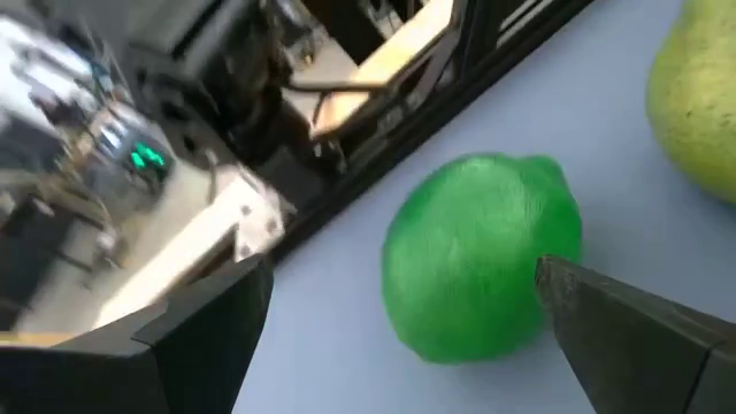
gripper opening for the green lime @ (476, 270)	6.7 cm
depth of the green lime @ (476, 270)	11.9 cm
